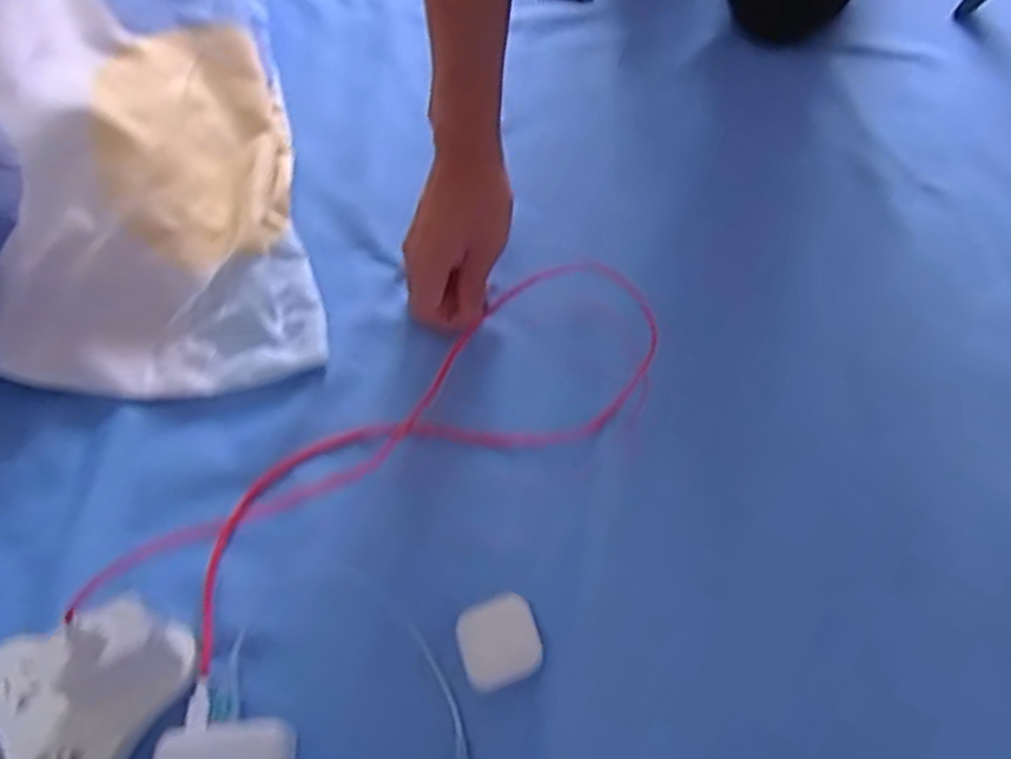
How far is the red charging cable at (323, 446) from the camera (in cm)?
51.8
